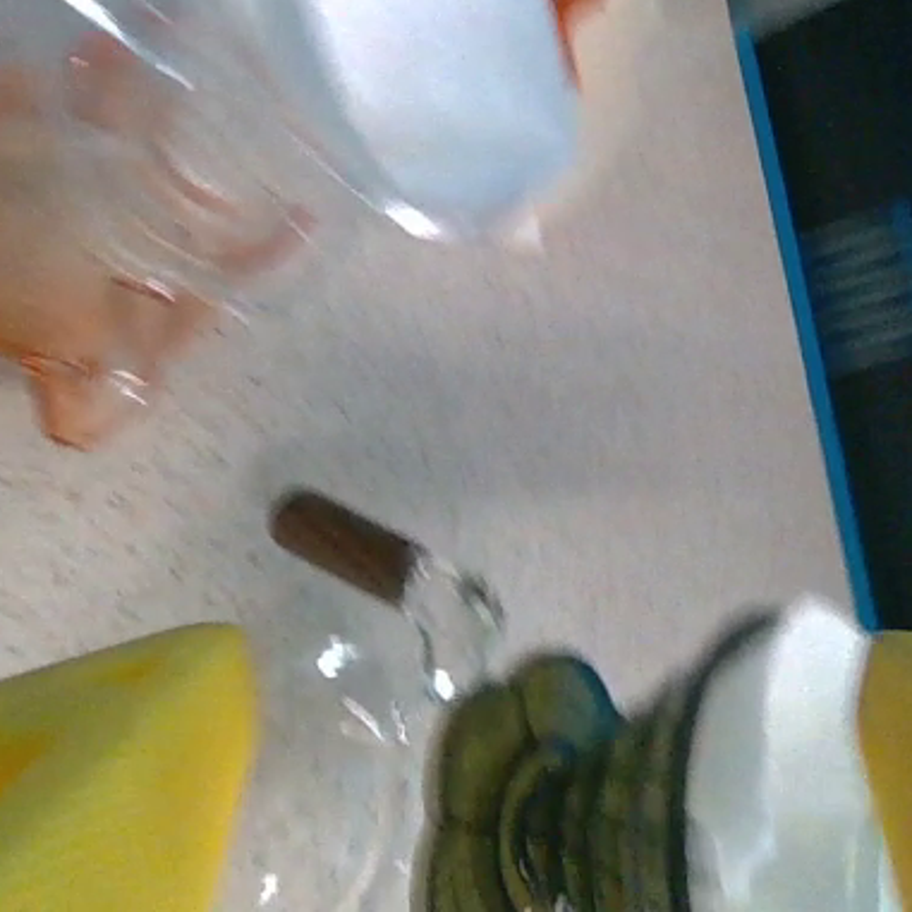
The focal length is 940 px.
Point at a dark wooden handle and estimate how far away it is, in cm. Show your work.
Location: (365, 554)
Opposite edges: (328, 574), (358, 514)
Span in pixels = sqrt((358 - 328)**2 + (574 - 514)**2) = 67 px
Actual span ~ 2.1 cm
Distance = focal length * actual span / span in pixels = 940 * 2.1 / 67 = 29.5 cm
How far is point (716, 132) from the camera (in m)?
0.770
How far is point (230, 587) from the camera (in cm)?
32.4
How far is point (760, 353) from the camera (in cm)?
72.1
